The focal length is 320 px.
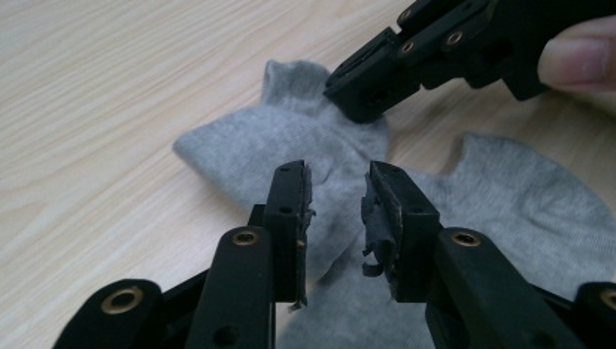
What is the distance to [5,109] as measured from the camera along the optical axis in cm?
18.7

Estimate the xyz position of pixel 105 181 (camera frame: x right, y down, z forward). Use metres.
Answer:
(-0.100, 0.003, 0.159)

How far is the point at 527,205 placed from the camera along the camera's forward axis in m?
0.14

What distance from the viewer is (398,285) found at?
7.7 cm

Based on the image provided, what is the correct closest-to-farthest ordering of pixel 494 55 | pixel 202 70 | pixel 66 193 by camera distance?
pixel 494 55 → pixel 66 193 → pixel 202 70

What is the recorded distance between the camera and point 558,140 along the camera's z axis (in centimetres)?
16.1

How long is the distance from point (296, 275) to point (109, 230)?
0.11m

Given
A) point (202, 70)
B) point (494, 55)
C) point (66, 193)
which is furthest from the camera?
point (202, 70)

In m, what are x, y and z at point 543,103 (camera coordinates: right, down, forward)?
(0.129, -0.039, 0.174)

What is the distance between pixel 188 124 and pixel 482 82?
14.3cm

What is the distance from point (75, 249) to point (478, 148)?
0.18 m

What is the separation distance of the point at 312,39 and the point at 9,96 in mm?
186

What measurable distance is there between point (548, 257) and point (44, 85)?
0.28 m

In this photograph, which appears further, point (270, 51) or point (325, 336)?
point (270, 51)

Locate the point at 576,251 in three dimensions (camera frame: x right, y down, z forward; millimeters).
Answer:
(106, 30, 126)

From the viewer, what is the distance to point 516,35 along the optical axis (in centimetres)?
10.8

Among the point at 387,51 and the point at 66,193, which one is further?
the point at 66,193

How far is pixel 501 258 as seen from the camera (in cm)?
6.3

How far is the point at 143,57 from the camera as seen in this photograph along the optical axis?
0.679 ft

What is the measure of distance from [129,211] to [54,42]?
15.6 cm

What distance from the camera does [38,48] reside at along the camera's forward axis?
0.22 meters

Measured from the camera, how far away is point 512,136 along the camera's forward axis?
0.16m
